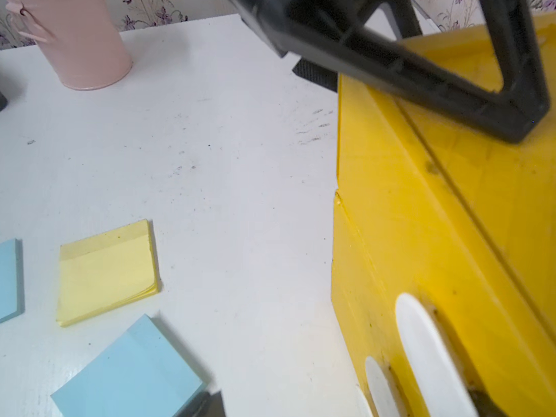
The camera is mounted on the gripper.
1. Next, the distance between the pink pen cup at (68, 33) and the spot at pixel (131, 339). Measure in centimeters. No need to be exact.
~34 cm.
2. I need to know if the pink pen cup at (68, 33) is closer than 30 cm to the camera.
No.
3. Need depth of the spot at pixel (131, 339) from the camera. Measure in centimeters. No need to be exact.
~29 cm.
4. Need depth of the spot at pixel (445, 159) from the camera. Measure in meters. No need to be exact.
~0.10 m.
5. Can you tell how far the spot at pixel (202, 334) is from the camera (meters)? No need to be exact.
~0.30 m.
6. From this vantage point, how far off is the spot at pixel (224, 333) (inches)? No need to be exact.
~12 in.
